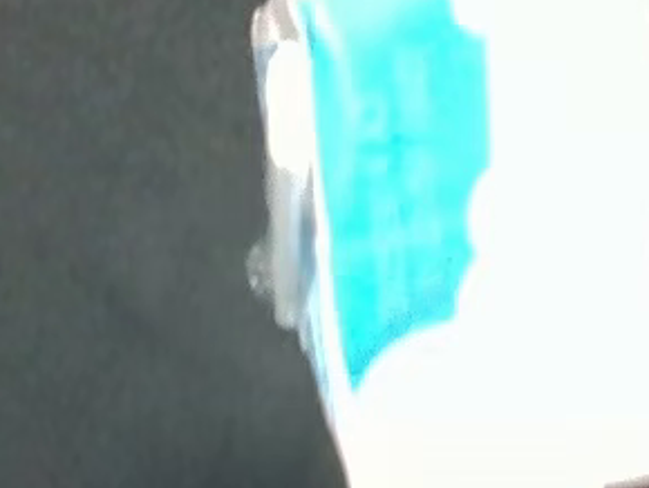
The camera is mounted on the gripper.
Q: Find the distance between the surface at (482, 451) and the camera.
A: 15.4 centimeters.
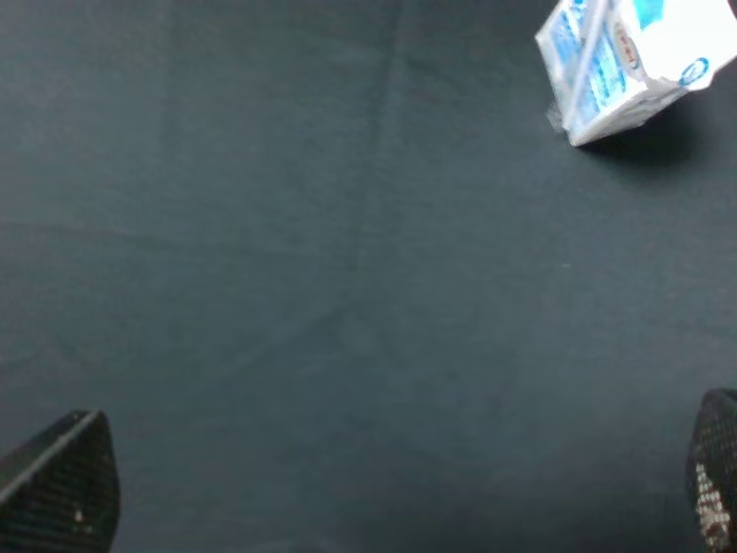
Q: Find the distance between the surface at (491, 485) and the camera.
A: 37.2 centimeters.
